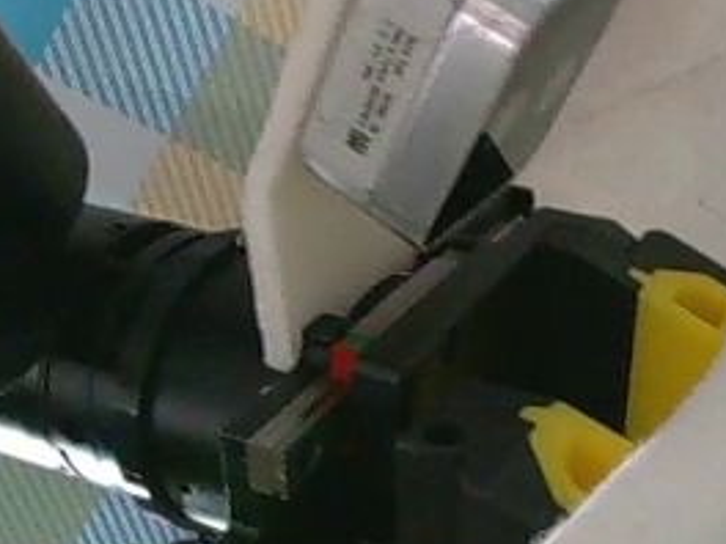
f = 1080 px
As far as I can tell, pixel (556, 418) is 158 millimetres from the camera.
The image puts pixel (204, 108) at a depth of 701 millimetres.
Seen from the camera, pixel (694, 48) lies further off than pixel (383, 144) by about 369 millimetres.
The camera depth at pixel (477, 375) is 178 millimetres.
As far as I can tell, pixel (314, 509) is 165 millimetres from the camera.
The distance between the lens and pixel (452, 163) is 152 millimetres.
